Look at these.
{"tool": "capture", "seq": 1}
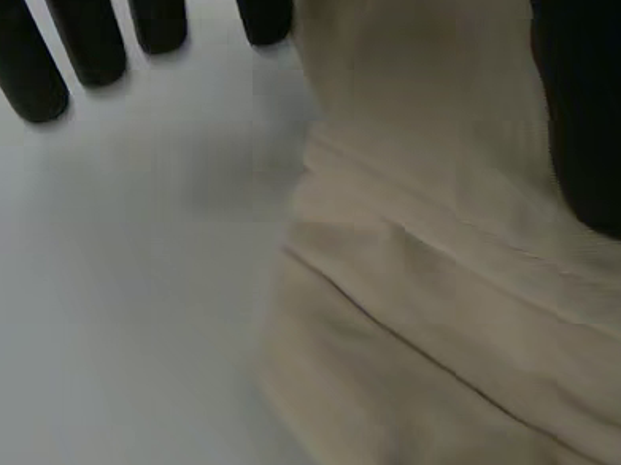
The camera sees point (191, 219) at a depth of 29 centimeters.
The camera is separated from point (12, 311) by 28 centimeters.
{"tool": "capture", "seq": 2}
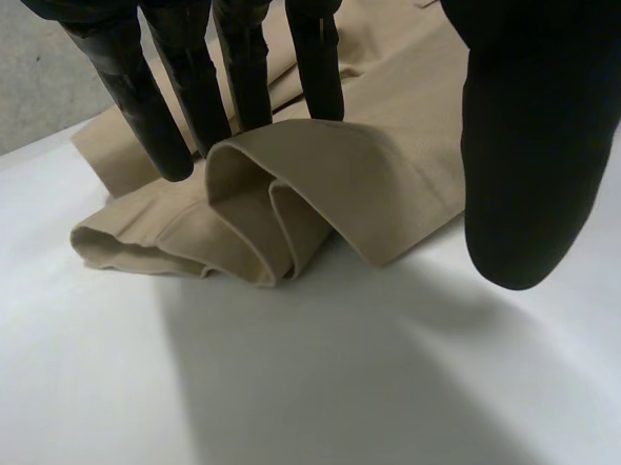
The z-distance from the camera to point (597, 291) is 20 centimeters.
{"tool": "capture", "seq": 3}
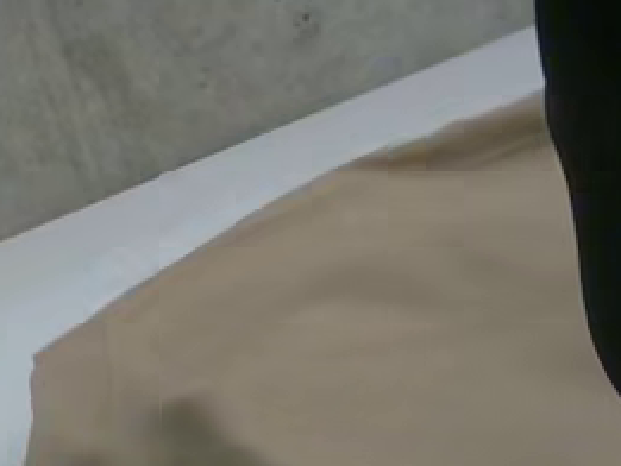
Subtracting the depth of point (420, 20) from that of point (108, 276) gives -31 centimeters.
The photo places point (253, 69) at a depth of 77 centimeters.
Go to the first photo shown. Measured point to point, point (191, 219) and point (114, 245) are 4 centimeters apart.
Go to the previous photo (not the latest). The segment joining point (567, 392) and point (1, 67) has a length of 74 centimeters.
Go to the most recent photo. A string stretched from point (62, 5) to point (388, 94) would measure 28 centimeters.
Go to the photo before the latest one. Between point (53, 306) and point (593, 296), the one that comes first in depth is point (593, 296).
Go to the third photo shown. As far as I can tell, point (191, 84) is 75 centimeters from the camera.
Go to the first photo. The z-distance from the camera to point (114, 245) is 29 centimeters.
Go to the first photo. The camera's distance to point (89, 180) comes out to 30 centimeters.
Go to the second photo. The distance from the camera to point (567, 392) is 17 centimeters.
